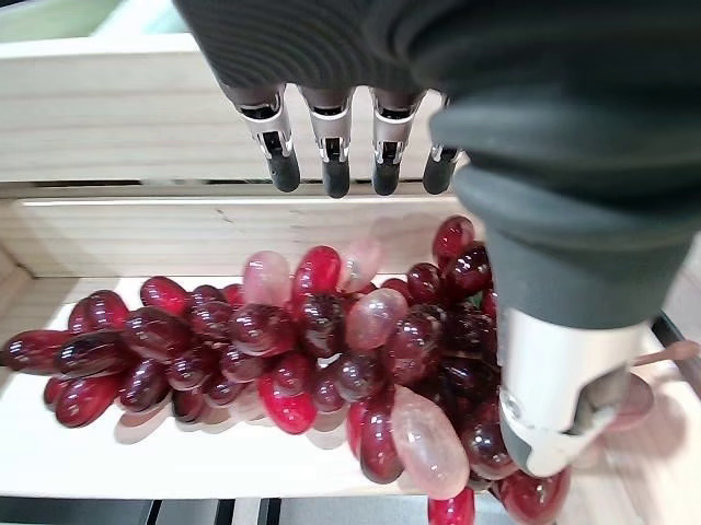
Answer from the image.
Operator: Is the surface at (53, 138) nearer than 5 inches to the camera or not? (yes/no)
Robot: no
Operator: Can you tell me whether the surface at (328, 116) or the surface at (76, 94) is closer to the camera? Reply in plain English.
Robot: The surface at (328, 116), it seems.
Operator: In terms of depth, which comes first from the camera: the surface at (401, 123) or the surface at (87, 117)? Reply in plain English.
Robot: The surface at (401, 123) is nearer.
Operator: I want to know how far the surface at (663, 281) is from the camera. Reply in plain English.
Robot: I'd say 2.2 inches.
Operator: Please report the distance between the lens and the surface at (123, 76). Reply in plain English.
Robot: Approximately 6.7 inches.
